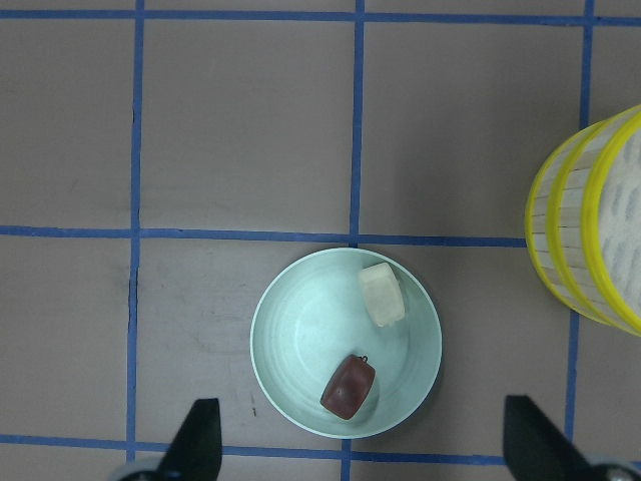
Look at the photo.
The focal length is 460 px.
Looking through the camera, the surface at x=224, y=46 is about 51 cm away.
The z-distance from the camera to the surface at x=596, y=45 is 49 cm.
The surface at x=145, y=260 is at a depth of 51 cm.
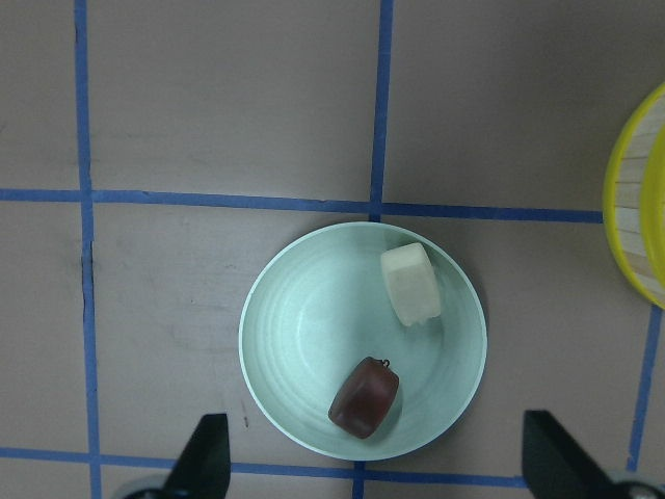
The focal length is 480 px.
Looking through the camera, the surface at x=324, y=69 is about 38 cm away.
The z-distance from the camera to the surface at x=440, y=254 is 38 cm.
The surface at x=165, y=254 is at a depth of 41 cm.
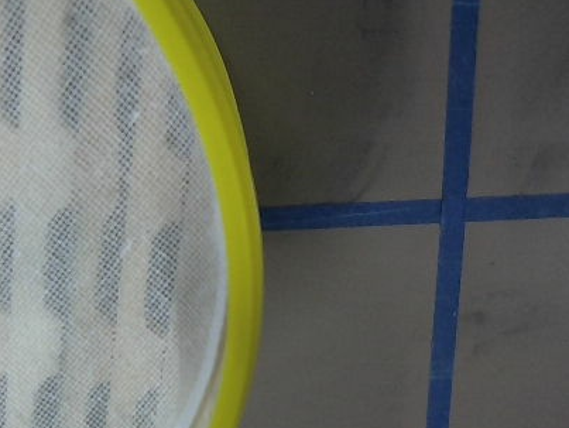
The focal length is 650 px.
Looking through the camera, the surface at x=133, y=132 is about 16 cm away.
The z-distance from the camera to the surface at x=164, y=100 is 15 cm.
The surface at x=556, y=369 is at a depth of 29 cm.
